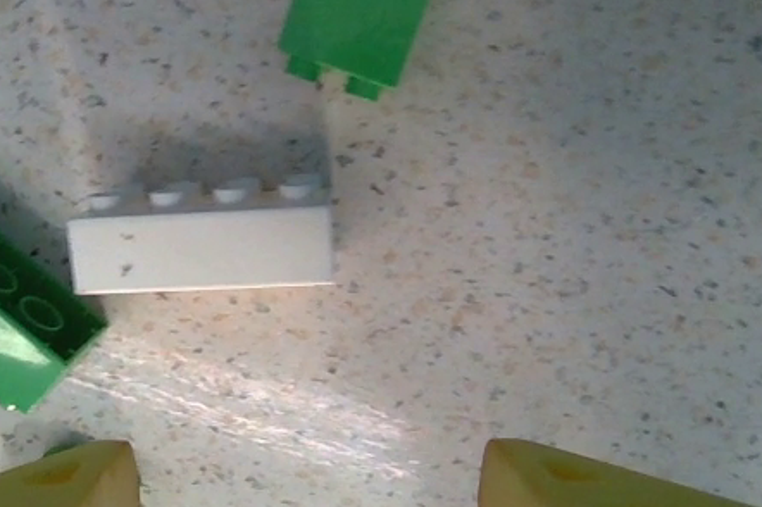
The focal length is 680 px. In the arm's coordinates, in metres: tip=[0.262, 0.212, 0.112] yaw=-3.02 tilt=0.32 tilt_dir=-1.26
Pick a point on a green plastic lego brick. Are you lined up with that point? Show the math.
Green plastic lego brick: pixel (6, 321)
Going straight down, the gripper lands at: (327, 292)
Gap right in the image ~ -0.080 m
Gap up in the image ~ 0.000 m
Image right, in the arm's axes = (cos(yaw), sin(yaw)) = (cos(-3.02), sin(-3.02)) = (-0.993, -0.121)
Image up, in the arm's axes = (-sin(yaw), cos(yaw)) = (0.121, -0.993)
Move = gap right * image right + gap up * image up = -0.080 * (-0.993, -0.121) + 0.000 * (0.121, -0.993) = (0.079, 0.010) m
Target = tip + move = (0.262, 0.212) + (0.079, 0.010) = (0.341, 0.222) m
Length of the move = sqrt(0.079**2 + 0.010**2) = 0.080 m
Lined up (within 0.02 m)? 0.080 >= 0.02, so no
